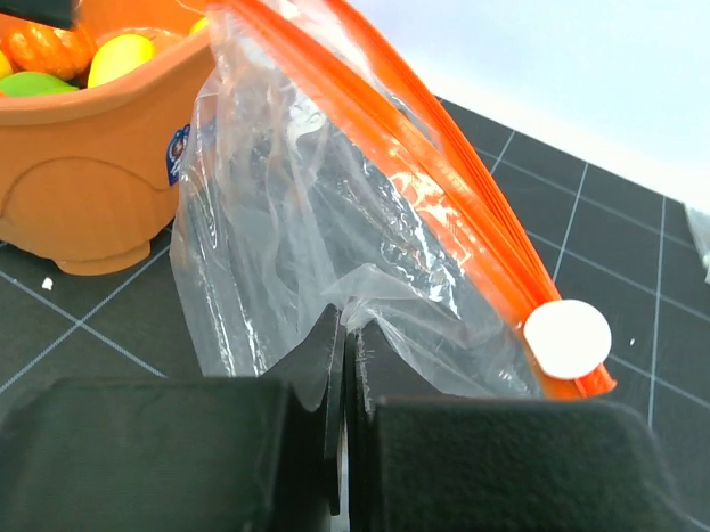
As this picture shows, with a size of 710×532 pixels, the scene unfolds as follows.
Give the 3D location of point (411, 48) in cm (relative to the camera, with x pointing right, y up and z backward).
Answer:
(8.0, 30.7, -62.6)

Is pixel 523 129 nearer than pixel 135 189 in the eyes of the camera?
No

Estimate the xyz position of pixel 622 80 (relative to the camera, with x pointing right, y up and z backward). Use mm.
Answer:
(324, 224, -534)

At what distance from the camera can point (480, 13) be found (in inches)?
21.96

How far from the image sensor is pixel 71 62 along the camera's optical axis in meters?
0.417

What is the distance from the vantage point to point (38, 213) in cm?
28.7

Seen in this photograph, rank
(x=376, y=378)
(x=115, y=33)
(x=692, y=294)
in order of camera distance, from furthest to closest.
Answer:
1. (x=115, y=33)
2. (x=692, y=294)
3. (x=376, y=378)

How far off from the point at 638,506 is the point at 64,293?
0.398 metres

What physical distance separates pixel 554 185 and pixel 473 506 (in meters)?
0.580

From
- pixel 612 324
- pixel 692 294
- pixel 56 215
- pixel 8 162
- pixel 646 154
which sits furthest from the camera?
pixel 646 154

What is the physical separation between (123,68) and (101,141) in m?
0.201

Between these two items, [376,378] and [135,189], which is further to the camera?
[135,189]

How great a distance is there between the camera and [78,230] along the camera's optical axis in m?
0.309

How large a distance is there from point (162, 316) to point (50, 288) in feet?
0.294

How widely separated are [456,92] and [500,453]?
0.670 meters

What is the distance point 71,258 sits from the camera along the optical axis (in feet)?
1.083

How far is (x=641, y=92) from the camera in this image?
0.535 metres

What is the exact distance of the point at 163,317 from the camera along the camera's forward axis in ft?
1.133

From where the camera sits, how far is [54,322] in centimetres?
32.6

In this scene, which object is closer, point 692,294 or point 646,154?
point 692,294

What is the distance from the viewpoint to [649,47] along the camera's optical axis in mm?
503

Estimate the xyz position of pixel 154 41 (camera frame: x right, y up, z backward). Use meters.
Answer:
(-0.246, 0.276, -0.543)

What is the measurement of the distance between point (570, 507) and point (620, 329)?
1.497 ft
